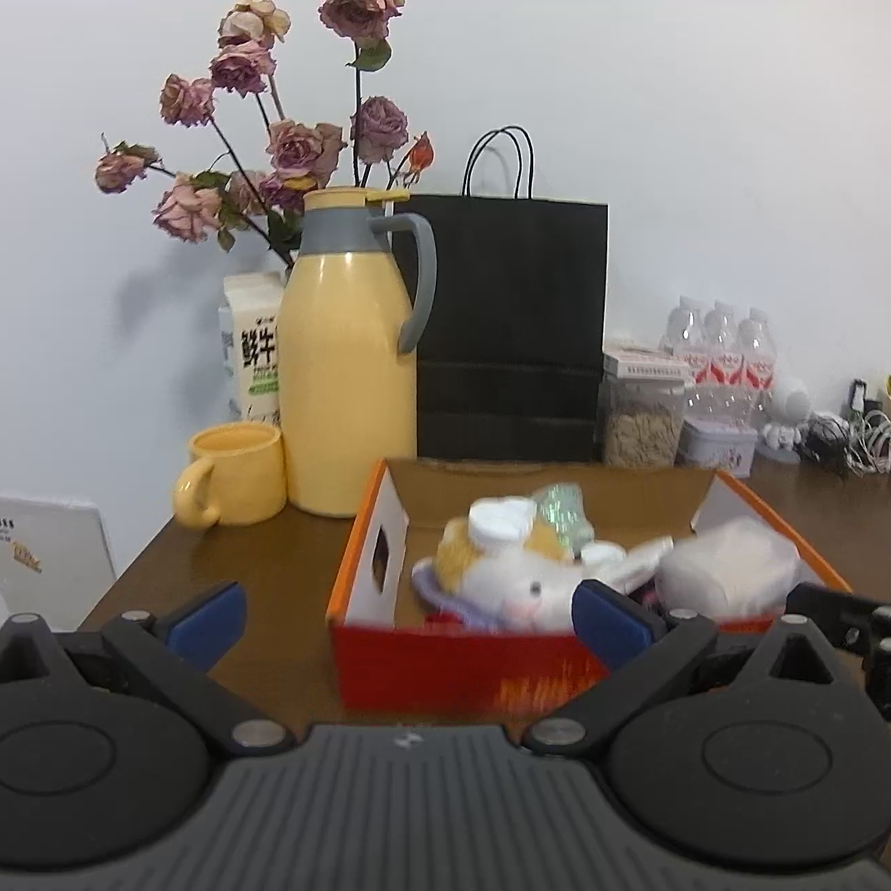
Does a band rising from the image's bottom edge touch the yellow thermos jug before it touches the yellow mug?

no

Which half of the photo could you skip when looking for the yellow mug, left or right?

right

